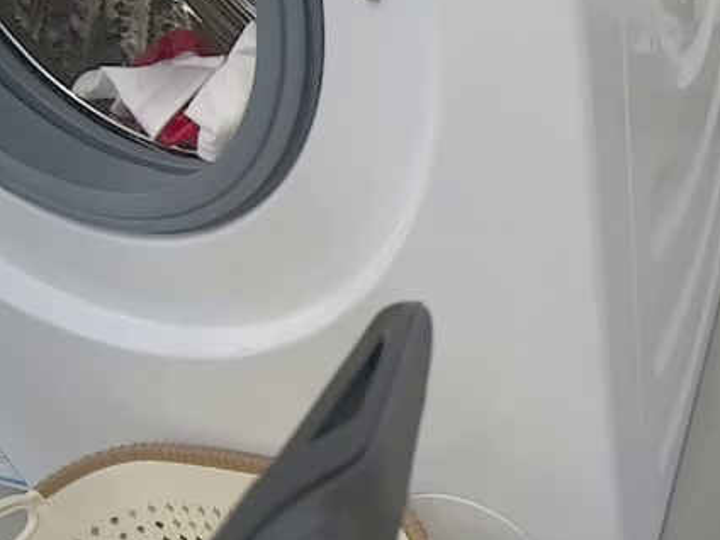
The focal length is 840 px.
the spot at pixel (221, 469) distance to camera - 0.60 m.
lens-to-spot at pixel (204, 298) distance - 0.55 m.
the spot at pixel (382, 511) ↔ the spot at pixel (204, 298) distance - 0.47 m.
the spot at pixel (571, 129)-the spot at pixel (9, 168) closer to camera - The spot at pixel (571, 129).
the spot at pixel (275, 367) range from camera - 0.52 m.
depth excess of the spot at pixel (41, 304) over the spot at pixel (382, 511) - 0.52 m.
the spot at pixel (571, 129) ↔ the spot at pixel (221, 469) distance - 0.37 m.
